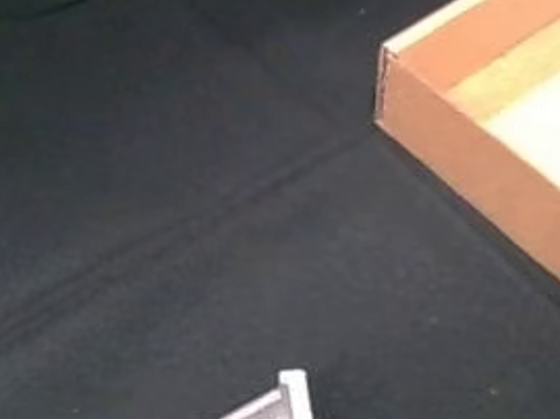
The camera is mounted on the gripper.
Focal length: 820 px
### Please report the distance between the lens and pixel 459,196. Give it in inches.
11.8

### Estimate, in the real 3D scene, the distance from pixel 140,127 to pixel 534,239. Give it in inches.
6.0

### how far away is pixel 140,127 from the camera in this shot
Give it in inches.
12.6

